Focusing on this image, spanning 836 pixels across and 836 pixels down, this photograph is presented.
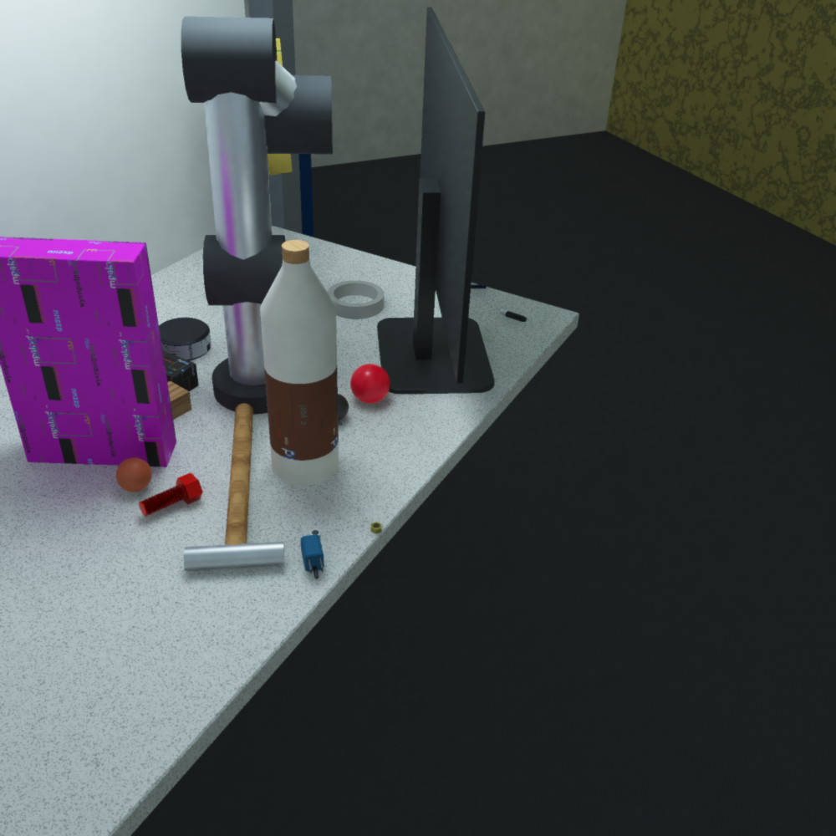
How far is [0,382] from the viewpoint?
1.28 metres

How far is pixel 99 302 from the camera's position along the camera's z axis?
99.6cm

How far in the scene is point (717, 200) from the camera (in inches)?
165.97

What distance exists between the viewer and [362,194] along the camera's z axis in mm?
4100

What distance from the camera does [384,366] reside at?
1.34 meters

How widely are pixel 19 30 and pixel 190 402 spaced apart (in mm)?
561

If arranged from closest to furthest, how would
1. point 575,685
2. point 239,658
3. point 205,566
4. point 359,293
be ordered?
point 239,658 < point 205,566 < point 359,293 < point 575,685

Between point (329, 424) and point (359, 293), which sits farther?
point (359, 293)

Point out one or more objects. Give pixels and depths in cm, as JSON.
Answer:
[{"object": "plug", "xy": [312, 554], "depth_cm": 98.0}, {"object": "bottle", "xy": [301, 370], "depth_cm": 101.8}]

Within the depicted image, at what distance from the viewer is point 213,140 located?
1.06 m

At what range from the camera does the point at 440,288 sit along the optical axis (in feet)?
4.06

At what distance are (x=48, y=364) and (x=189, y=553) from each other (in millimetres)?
294

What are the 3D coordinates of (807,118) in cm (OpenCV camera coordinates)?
(170.2, -130.8, 380.5)

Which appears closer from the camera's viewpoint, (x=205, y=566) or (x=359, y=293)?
(x=205, y=566)

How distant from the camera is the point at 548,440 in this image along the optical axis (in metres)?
2.58

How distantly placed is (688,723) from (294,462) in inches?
45.27

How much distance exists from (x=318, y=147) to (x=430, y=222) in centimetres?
20.2

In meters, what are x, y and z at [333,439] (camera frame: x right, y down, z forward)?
(-0.107, 0.027, 1.108)
